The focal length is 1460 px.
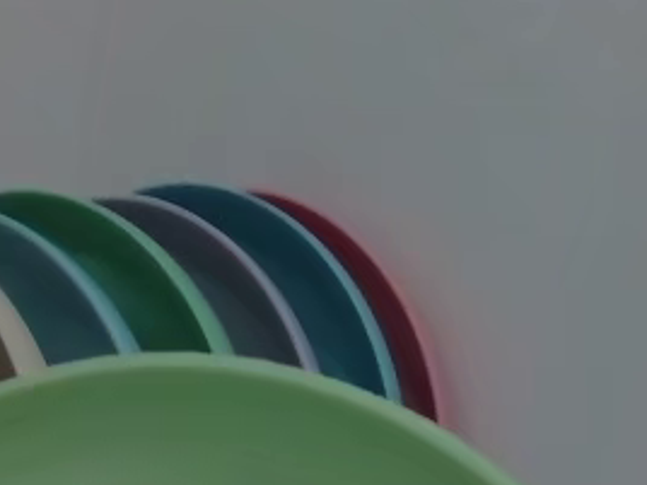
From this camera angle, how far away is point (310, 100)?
0.552 metres

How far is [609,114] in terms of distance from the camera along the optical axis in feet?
1.570

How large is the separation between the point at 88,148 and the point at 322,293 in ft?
0.535

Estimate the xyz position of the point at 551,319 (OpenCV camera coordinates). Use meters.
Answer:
(0.077, 0.026, 0.492)

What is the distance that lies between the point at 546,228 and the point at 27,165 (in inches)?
10.10

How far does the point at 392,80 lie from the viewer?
0.530 metres

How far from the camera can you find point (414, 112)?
20.64 inches

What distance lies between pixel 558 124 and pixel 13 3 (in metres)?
0.271

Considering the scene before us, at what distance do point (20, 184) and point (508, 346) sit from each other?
0.251m

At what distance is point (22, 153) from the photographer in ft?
2.123

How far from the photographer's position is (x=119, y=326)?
0.418 meters

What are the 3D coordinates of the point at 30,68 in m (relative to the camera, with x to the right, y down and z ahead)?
(-0.126, -0.075, 0.640)

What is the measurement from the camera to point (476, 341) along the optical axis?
0.509 m

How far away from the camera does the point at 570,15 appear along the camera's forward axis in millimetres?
487

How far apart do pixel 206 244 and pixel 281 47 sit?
10.3 cm

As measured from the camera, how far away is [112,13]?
61.1 cm

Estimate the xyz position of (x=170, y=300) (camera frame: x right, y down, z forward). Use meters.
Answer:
(-0.046, 0.018, 0.445)

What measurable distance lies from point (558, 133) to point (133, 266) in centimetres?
14.9
